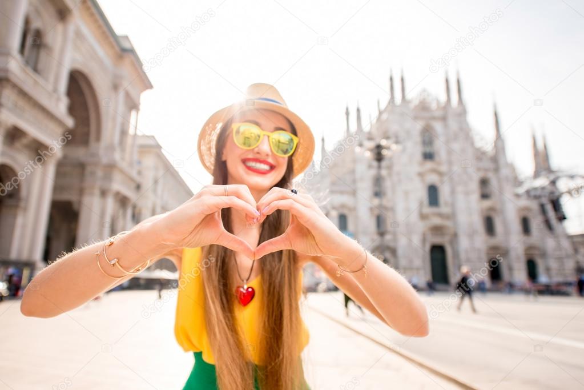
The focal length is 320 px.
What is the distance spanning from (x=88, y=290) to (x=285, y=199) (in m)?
0.80

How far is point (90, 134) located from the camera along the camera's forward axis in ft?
64.1

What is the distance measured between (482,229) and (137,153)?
31.6m

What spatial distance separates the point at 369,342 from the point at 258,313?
519 centimetres

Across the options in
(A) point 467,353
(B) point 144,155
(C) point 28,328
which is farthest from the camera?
(B) point 144,155

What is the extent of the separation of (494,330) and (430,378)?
486cm

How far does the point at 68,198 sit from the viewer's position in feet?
61.6

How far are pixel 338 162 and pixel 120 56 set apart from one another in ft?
71.4

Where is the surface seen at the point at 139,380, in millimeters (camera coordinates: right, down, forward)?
(-1660, 2014, 3473)

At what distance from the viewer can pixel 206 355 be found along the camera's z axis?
1.35 metres

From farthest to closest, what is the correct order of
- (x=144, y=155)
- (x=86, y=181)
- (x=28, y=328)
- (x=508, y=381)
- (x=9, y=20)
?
1. (x=144, y=155)
2. (x=86, y=181)
3. (x=9, y=20)
4. (x=28, y=328)
5. (x=508, y=381)

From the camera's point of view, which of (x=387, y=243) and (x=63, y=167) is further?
(x=387, y=243)

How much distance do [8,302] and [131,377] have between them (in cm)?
1163

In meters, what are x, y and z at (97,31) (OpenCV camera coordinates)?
(-11.29, -9.47, 18.56)

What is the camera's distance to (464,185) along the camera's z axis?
100 feet

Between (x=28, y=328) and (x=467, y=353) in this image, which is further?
(x=28, y=328)

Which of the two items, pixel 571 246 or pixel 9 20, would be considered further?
pixel 571 246

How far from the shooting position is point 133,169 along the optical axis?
2303cm

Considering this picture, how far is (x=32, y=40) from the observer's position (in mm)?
13430

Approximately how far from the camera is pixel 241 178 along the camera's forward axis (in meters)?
1.51

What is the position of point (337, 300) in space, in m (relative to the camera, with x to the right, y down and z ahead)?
(2.81, 6.55, 19.95)

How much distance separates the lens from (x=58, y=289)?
114 cm

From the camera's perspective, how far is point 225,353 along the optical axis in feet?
4.22
